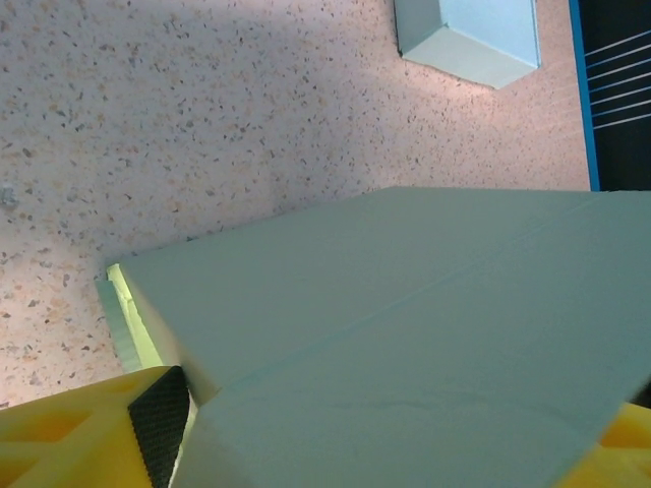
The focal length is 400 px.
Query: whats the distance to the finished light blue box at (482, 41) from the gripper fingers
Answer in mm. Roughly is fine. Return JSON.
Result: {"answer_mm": 304}
